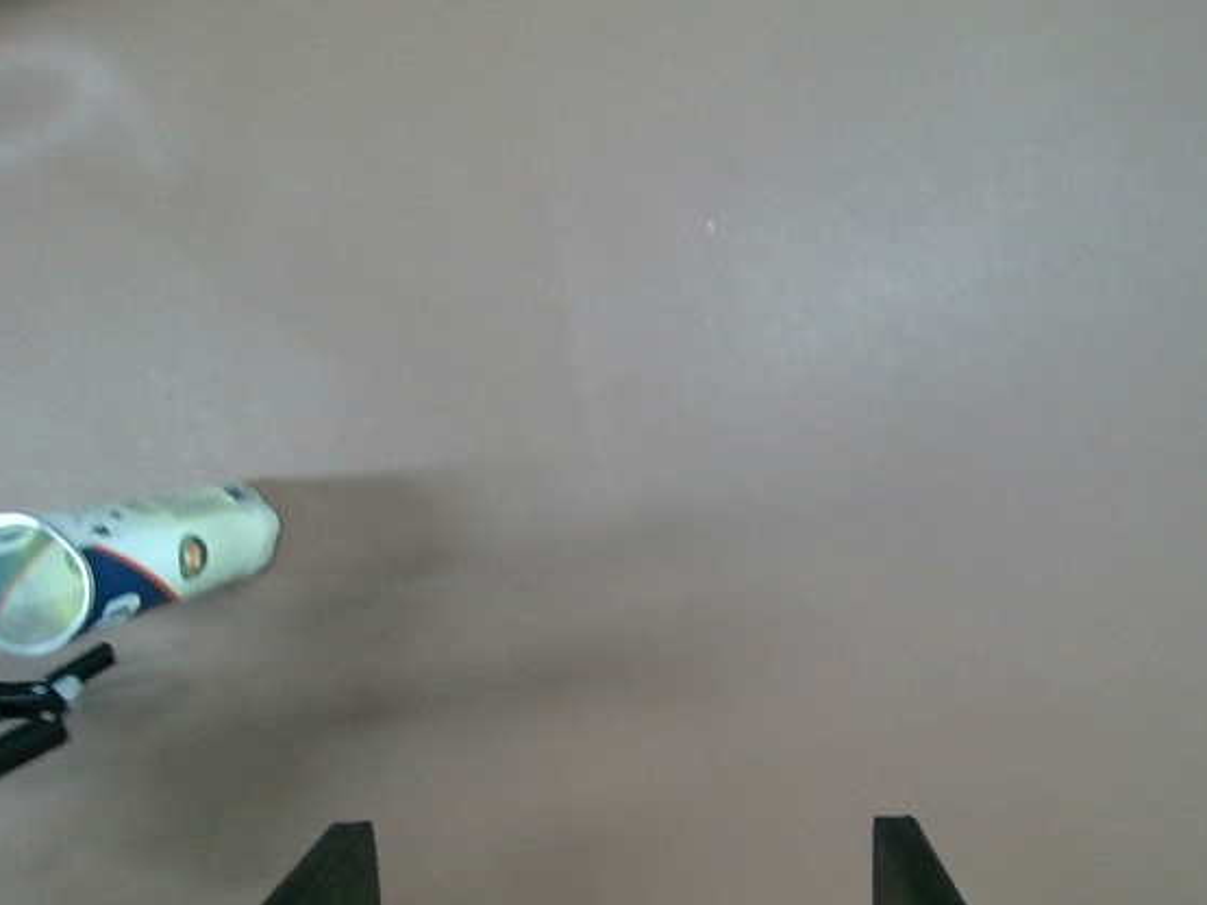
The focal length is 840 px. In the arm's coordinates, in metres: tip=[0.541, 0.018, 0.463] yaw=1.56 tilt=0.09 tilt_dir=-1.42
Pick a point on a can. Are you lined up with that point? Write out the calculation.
Can: at (64, 575)
Spot straight below the gripper: (713, 524)
Error right in the picture ~ -0.354 m
Error up in the picture ~ -0.003 m
Picture right, in the arm's axes = (cos(yaw), sin(yaw)) = (cos(1.56), sin(1.56)) = (0.011, 1.000)
Picture up, in the arm's axes = (-sin(yaw), cos(yaw)) = (-1.000, 0.011)
Move = error right * picture right + error up * picture up = -0.354 * (0.011, 1.000) + (-0.003) * (-1.000, 0.011) = (-0.001, -0.354) m
New position = tip + move = (0.541, 0.018) + (-0.001, -0.354) = (0.540, -0.336) m
Length of the move = sqrt((-0.001)**2 + (-0.354)**2) = 0.354 m
Lined up (within 0.02 m)? 0.354 >= 0.02, so no
